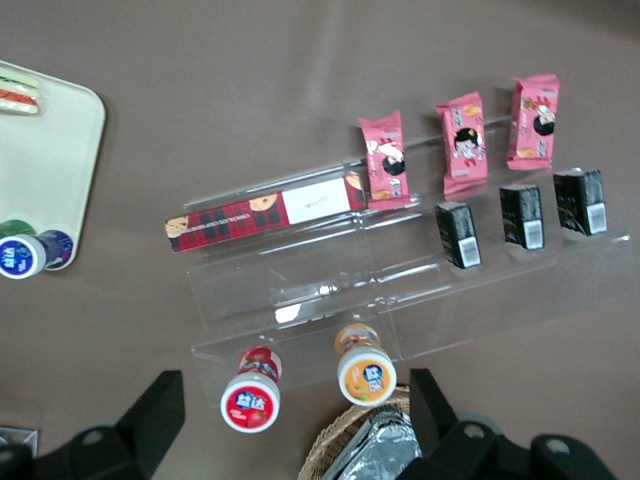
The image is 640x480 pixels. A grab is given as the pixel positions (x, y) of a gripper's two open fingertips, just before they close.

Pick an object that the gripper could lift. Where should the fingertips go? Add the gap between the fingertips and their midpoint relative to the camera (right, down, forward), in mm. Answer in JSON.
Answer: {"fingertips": [[570, 241], [590, 168]], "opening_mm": 90, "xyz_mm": [311, -42, 464]}

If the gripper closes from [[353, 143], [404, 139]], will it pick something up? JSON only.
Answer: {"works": true}

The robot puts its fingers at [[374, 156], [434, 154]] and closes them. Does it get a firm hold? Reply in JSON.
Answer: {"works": false, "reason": "finger_hits_object"}

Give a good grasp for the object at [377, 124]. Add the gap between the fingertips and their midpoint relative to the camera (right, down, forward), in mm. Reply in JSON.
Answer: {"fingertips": [[349, 145], [409, 140]], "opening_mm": 82, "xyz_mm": [75, -132, 520]}

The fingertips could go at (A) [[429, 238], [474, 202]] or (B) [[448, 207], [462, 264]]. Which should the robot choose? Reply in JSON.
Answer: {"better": "A", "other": "too_narrow"}

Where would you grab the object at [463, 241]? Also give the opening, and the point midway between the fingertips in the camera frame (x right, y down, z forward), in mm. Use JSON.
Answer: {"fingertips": [[430, 248], [481, 221]], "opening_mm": 69, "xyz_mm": [158, -7, 463]}

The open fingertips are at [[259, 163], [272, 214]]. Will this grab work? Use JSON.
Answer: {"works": false, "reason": "finger_hits_object"}

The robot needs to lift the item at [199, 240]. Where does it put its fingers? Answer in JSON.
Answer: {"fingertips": [[261, 186], [274, 235]]}

